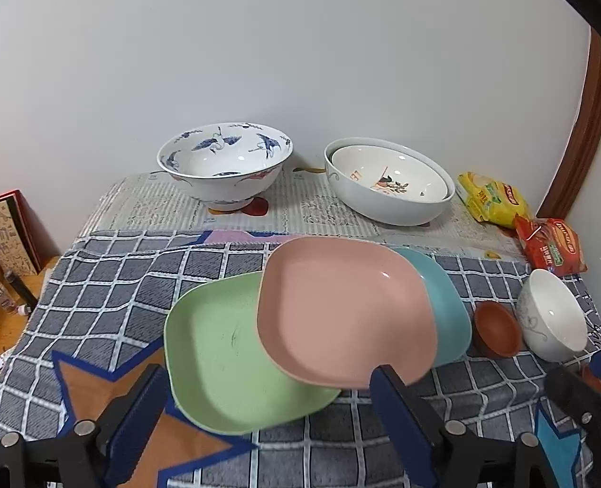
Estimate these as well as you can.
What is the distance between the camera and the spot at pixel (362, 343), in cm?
22.2 centimeters

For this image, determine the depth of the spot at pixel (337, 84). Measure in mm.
412 millimeters

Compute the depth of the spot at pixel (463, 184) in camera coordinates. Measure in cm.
47.1 centimeters

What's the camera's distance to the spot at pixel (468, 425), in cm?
19.5 centimeters

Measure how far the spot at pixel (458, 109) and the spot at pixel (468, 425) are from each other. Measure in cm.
49.1 centimeters

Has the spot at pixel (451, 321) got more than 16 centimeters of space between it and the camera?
Yes

